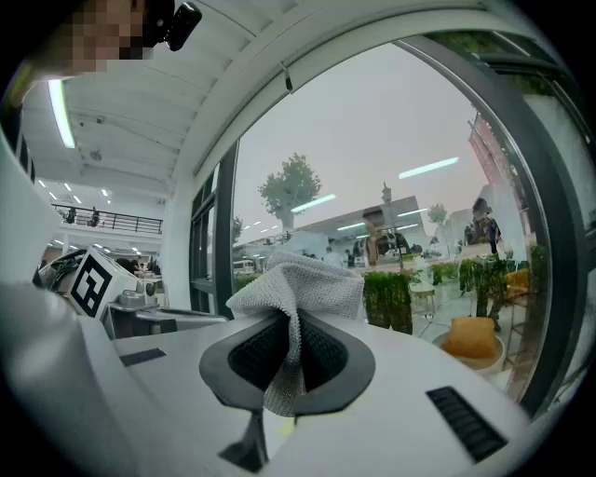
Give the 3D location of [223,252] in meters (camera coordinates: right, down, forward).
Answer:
(-0.558, 0.120, 1.008)

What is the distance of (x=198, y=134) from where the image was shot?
4.089ft

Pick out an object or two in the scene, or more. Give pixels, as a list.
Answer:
- grey knit cloth (301, 284)
- window glass (392, 168)

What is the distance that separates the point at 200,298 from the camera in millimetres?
1455

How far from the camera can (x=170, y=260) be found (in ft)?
4.641

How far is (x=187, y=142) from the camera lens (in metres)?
1.320

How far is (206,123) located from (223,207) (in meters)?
1.074

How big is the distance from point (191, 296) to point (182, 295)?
0.402ft

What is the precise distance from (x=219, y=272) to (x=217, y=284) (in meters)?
0.090

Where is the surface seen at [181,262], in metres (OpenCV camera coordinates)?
(-1.451, 0.317, 1.482)

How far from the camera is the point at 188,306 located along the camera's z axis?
1.422m

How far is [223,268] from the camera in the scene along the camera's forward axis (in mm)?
989

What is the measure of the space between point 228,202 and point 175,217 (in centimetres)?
111.4

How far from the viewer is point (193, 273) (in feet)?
4.896

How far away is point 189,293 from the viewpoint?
1463 millimetres
